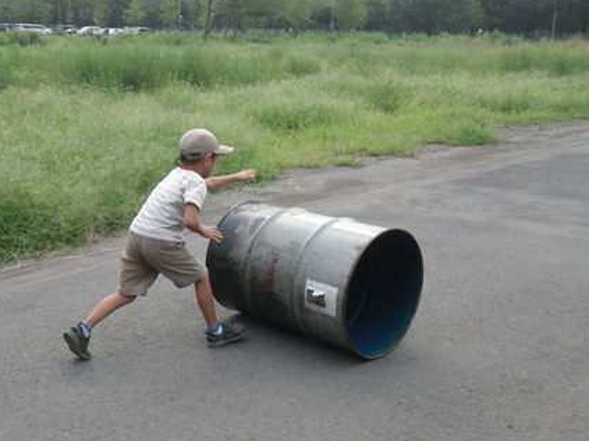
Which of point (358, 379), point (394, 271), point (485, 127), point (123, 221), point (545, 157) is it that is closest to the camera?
point (358, 379)

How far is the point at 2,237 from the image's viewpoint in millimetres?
5642

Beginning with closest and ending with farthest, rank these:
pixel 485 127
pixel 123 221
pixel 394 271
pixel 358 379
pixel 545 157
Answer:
pixel 358 379
pixel 394 271
pixel 123 221
pixel 545 157
pixel 485 127

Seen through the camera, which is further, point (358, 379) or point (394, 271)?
point (394, 271)

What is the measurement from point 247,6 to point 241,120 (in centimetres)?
4395

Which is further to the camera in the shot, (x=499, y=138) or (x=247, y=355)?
(x=499, y=138)

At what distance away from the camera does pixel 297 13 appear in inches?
2431

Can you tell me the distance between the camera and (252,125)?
433 inches

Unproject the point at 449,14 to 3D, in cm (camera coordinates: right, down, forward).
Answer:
(1580, -2111, 7599)

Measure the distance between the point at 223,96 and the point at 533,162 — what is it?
569 cm

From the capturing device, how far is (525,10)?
244 feet

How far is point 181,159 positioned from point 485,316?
7.14 feet

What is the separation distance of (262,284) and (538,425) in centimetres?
158

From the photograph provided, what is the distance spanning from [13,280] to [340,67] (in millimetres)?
16967

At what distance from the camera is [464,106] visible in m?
14.8

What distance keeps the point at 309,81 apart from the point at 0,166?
1070 cm

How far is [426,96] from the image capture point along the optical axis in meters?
15.1

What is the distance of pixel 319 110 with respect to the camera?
12.4m

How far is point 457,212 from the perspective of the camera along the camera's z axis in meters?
7.36

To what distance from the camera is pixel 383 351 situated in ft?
13.1

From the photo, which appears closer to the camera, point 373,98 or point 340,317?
point 340,317

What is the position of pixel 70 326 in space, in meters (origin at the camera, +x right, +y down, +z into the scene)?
(-1.35, 0.64, 4.30)

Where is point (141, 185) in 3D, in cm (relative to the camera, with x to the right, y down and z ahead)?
(-154, -35, 725)
